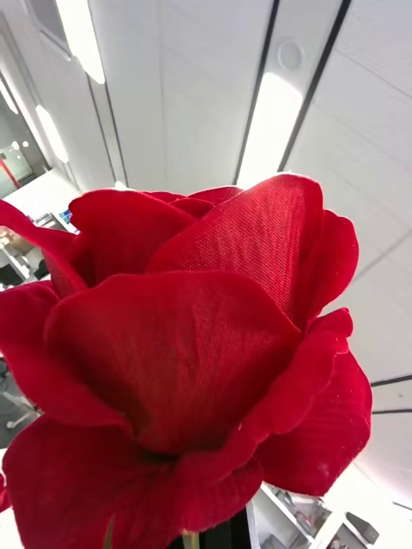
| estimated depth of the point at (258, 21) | 72.6 in. |
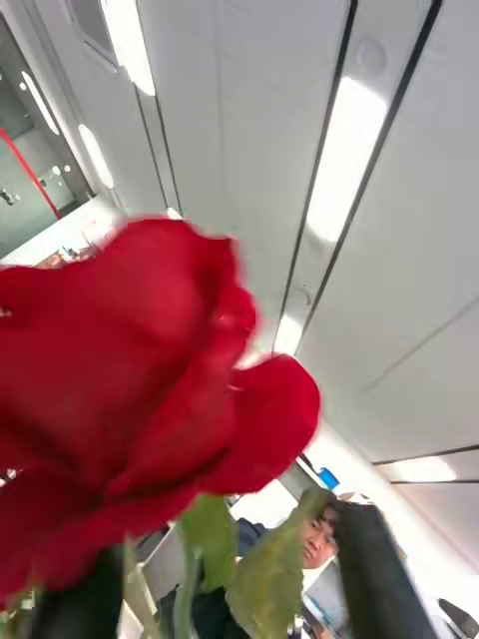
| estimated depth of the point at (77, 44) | 156.4 in. |
